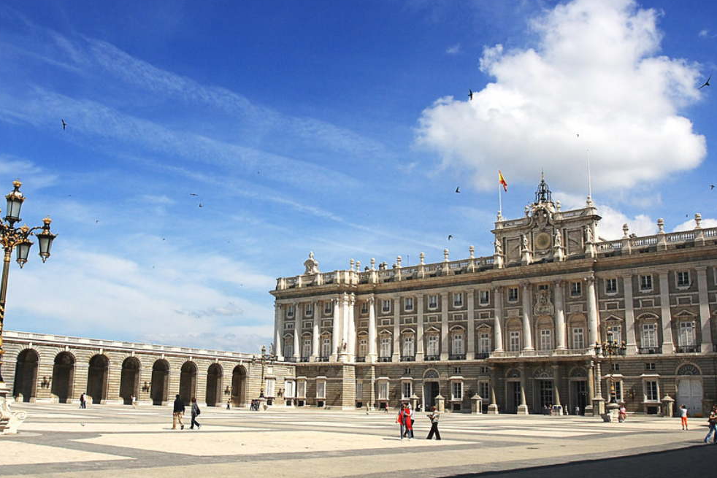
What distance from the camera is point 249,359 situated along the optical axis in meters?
75.4

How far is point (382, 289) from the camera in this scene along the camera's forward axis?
7533cm

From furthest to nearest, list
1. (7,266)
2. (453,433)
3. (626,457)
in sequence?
(453,433)
(7,266)
(626,457)

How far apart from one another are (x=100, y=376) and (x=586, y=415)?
4688cm

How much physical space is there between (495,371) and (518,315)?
554 cm

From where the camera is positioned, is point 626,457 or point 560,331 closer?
point 626,457

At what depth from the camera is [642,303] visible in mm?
59030

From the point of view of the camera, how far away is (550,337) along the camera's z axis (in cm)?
6323

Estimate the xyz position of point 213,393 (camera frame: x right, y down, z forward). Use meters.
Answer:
(-15.47, 16.54, 76.44)

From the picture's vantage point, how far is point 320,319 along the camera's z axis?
3043 inches

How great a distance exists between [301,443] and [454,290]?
160 feet

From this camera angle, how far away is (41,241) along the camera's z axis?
2395 centimetres

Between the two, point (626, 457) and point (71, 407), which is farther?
point (71, 407)

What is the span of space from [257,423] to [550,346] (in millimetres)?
34842

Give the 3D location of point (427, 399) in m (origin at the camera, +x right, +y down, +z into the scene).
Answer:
(6.75, 15.72, 70.05)

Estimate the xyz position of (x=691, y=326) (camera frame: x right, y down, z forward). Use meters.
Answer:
(26.26, 6.93, 56.64)

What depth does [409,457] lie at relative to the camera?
18.3m

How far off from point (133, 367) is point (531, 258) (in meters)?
41.0

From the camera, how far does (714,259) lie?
56.0 meters

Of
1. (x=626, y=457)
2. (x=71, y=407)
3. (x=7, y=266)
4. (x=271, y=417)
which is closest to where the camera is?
(x=626, y=457)

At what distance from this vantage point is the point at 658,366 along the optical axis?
57.5 m

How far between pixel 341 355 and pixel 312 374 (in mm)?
4395

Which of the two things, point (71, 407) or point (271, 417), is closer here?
point (271, 417)
